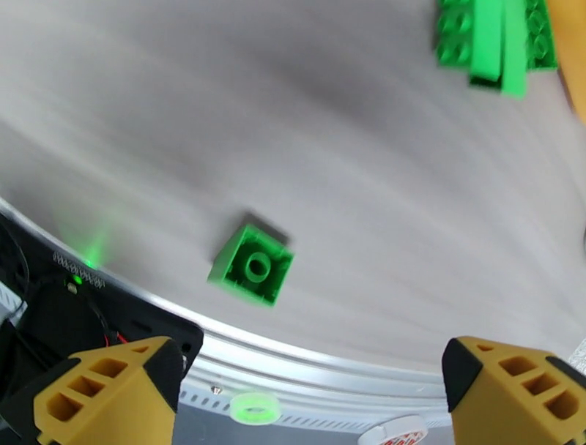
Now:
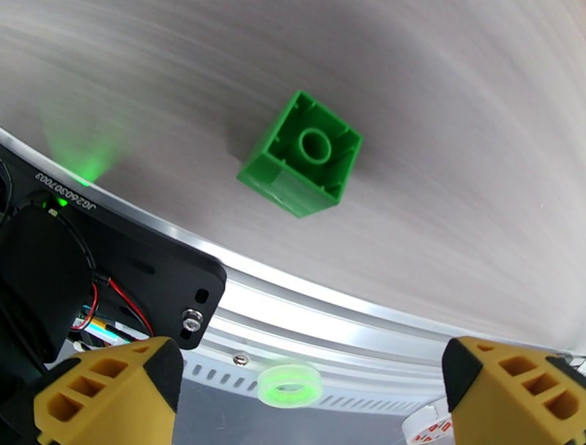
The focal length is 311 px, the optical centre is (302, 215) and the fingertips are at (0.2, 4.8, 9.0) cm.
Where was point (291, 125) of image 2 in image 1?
[241, 254]
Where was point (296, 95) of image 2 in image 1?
[244, 233]
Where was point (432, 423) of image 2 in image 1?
[384, 440]
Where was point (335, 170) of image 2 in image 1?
[272, 282]
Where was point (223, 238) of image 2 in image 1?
[200, 310]
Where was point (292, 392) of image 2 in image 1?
[257, 413]
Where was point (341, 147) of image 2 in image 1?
[278, 263]
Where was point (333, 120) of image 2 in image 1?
[271, 249]
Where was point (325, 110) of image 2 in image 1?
[264, 242]
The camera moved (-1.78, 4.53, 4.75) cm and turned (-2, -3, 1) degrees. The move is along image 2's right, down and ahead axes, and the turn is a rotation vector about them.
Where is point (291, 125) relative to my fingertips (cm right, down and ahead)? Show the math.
Match in image 1: (241, 254)
Lens distortion: small
With the camera's turn undone = (241, 254) rotated by (2, 3, -1) degrees = (259, 244)
Parallax in y = 244 - 125 = 119 px
Pixels from centre = 244 - 215 = 29 px
Depth = (focal length * move down - pixels from centre * move ahead) / parallax = (311 * 4.53 - 29 * 4.75) / 119 = (1408.83 - 137.75) / 119 = 1271.08 / 119 = 10.7 cm
Right of the camera = (x - centre x) * depth / focal length = (291 - 302) * 10.7 / 311 = -0.4 cm
Down from the camera = (y - centre y) * depth / focal length = (125 - 215) * 10.7 / 311 = -3.1 cm
Offset = (right, down, depth) - fingertips = (-0.4, -3.1, 10.7) - (0.2, 4.8, 9.0) = (-0.6, -7.9, 1.7) cm
Between the fingers? no
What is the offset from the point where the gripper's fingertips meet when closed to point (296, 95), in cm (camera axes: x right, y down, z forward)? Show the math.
Match in image 1: (244, 233)
Lens distortion: small
With the camera's turn undone = (244, 233) rotated by (2, 3, -1) degrees = (261, 223)
Parallax in y = 223 - 95 = 128 px
Pixels from centre = 223 - 215 = 8 px
Depth = (focal length * move down - pixels from centre * move ahead) / parallax = (311 * 4.53 - 8 * 4.75) / 128 = (1408.83 - 38) / 128 = 1370.83 / 128 = 10.7 cm
Right of the camera ≈ -0.2 cm
Down from the camera ≈ -4.4 cm
Offset = (right, down, depth) - fingertips = (-0.2, -4.4, 10.7) - (0.2, 4.8, 9.0) = (-0.4, -9.2, 1.7) cm
Between the fingers? no
